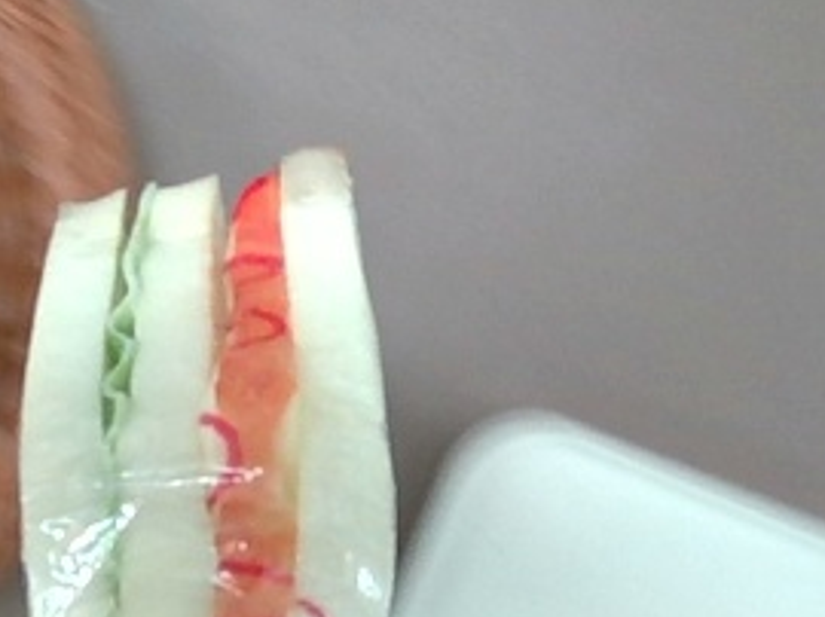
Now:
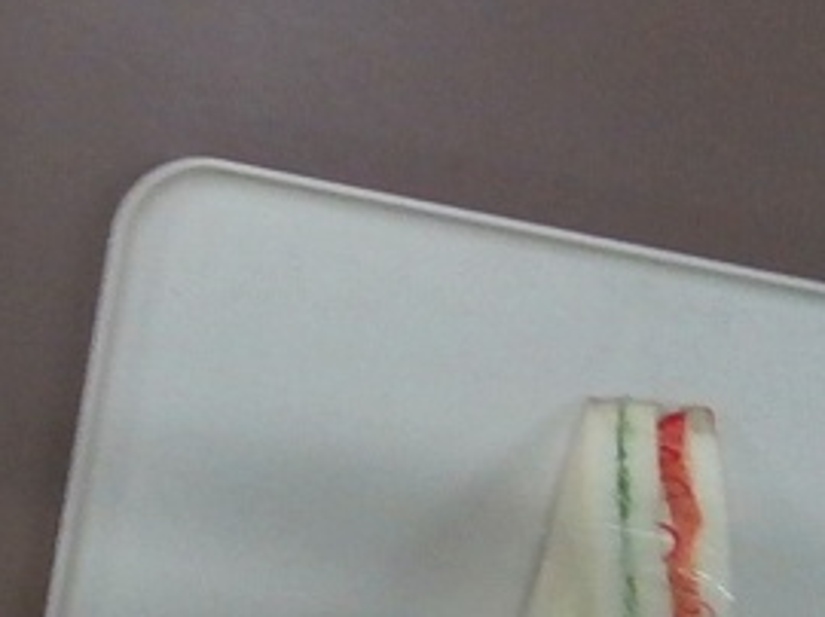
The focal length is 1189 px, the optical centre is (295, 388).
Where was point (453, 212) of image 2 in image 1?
[785, 516]
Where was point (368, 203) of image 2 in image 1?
[701, 489]
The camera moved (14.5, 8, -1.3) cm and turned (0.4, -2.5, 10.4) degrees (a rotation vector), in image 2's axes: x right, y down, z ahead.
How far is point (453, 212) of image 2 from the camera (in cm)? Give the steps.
Match in image 1: (785, 516)
Lens distortion: small
With the camera's turn undone = (785, 516) rotated by (-0.4, 2.5, -10.4) degrees = (863, 430)
Parallax in x = 863 - 453 = 410 px
Pixels from centre = 863 - 295 = 568 px
Depth = (focal length * move right - pixels from centre * move ahead) / parallax = (1189 * 14.5 - 568 * (-1.3)) / 410 = (17240.5 - (-738.4)) / 410 = 17978.9 / 410 = 43.9 cm
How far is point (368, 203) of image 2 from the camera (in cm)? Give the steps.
Match in image 1: (701, 489)
Lens distortion: small
With the camera's turn undone = (701, 489) rotated by (-0.4, 2.5, -10.4) degrees = (772, 418)
Parallax in x = 772 - 368 = 404 px
Pixels from centre = 772 - 295 = 477 px
Depth = (focal length * move right - pixels from centre * move ahead) / parallax = (1189 * 14.5 - 477 * (-1.3)) / 404 = (17240.5 - (-620.1)) / 404 = 17860.6 / 404 = 44.2 cm
